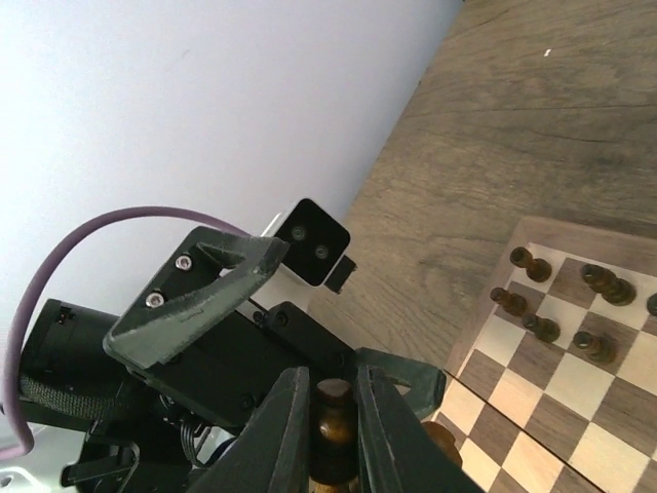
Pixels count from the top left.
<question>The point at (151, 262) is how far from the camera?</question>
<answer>23.2 in</answer>
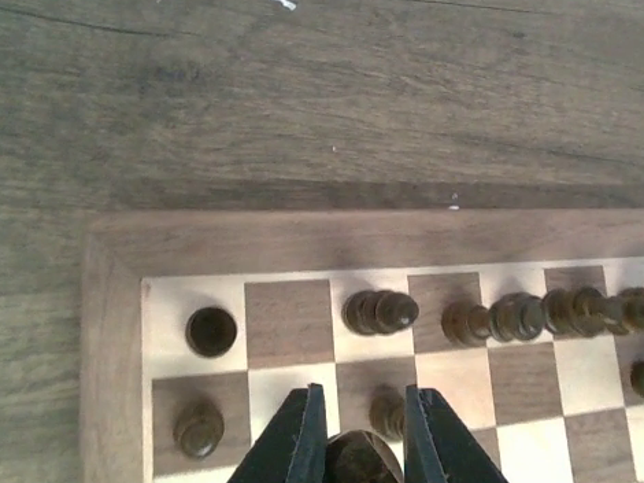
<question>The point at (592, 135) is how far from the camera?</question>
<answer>10.5 in</answer>
